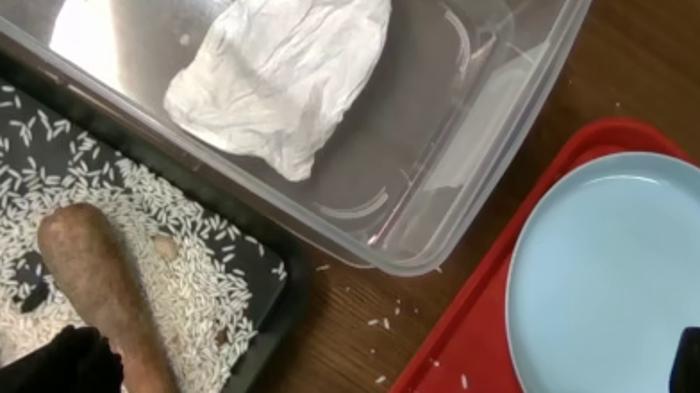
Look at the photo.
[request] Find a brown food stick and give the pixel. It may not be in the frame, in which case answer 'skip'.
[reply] (109, 313)
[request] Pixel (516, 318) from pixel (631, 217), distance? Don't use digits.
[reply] Four inches.
